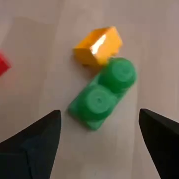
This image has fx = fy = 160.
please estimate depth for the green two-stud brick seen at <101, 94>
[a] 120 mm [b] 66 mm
[a]

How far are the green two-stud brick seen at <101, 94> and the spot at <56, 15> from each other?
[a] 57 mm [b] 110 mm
[b]

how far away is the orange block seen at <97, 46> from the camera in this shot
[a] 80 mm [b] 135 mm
[b]

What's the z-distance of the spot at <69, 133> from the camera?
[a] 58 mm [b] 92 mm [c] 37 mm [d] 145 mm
[d]

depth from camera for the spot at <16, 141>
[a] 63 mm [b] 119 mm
[a]

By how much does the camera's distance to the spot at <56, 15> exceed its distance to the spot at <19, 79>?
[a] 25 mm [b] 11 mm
[a]

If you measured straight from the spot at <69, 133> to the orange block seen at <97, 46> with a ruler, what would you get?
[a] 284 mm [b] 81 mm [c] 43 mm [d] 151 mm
[b]

